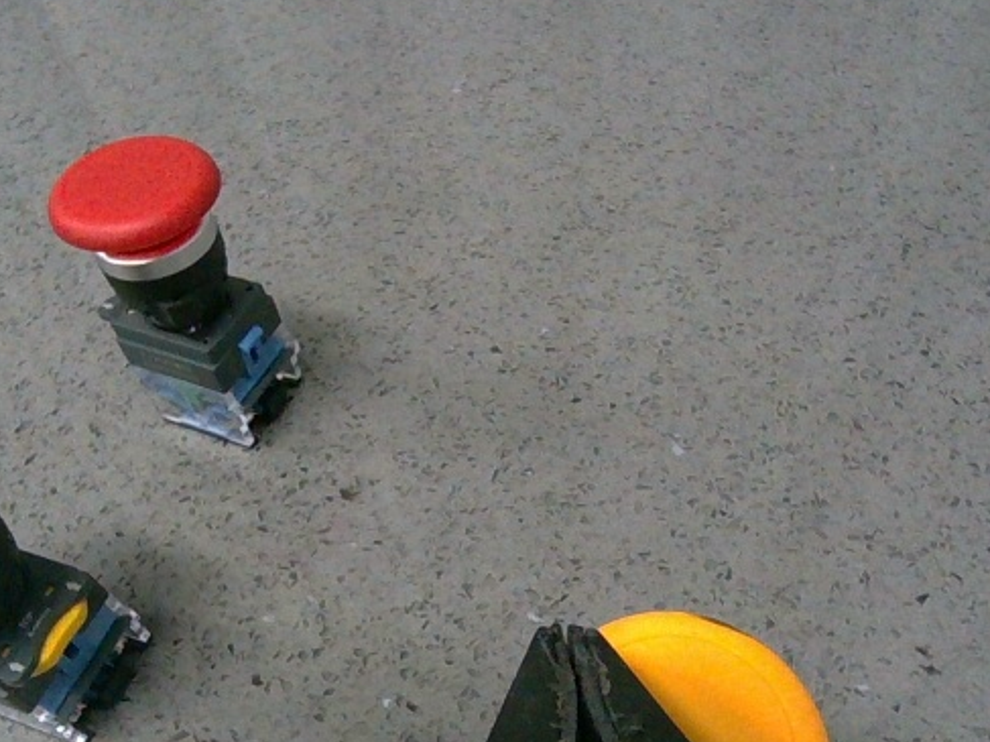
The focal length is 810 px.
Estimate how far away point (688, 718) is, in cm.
10.3
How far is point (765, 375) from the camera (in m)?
0.237
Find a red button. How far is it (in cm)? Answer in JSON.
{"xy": [139, 196], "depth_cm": 17.8}
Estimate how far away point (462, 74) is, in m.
0.341
